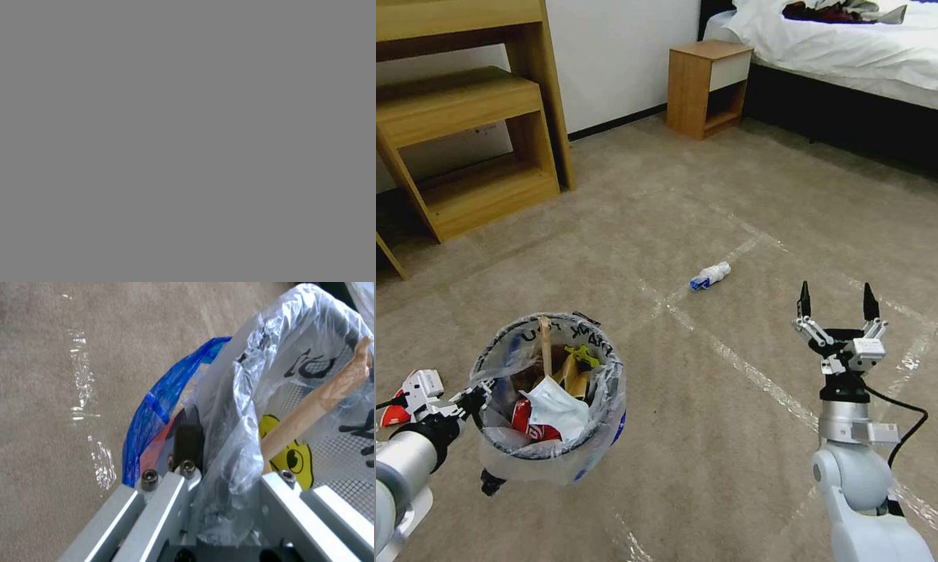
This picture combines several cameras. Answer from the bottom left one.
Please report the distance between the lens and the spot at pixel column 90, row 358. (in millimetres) Approximately 485 millimetres.
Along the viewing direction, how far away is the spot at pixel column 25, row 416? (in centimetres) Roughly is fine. Approximately 38 centimetres.
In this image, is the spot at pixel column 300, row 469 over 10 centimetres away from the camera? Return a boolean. True
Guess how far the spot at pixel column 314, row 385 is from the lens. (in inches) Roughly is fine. Approximately 8 inches.
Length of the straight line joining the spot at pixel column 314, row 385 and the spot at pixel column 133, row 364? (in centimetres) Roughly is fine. Approximately 47 centimetres.
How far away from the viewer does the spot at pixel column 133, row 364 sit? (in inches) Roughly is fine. Approximately 22 inches.
